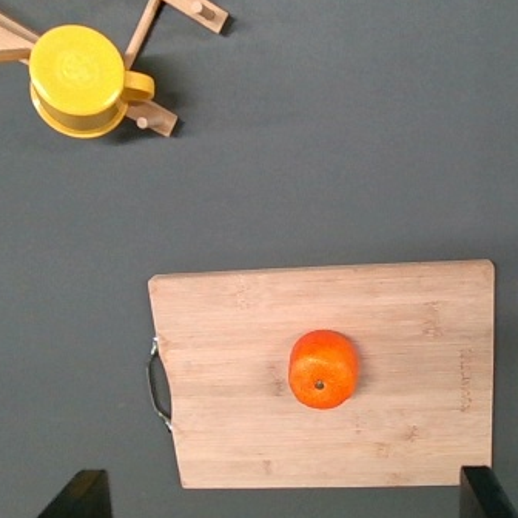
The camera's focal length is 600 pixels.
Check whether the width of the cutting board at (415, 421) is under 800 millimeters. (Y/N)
Y
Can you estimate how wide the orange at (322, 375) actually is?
I'd put it at 63 millimeters.
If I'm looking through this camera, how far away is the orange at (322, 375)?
533 millimeters, roughly.
